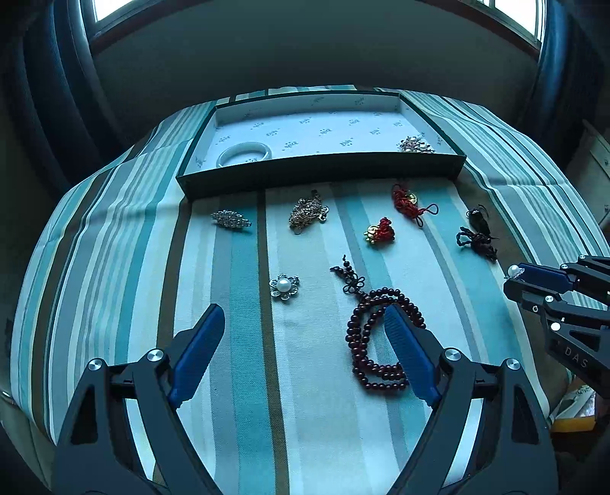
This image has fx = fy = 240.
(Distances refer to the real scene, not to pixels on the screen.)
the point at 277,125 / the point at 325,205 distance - 0.193 m
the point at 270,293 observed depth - 0.174 m
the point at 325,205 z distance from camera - 0.222 m
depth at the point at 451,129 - 0.329 m
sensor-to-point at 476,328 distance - 0.142 m
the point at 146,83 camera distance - 0.529 m
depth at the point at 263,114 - 0.352 m
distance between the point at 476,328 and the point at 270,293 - 0.170 m
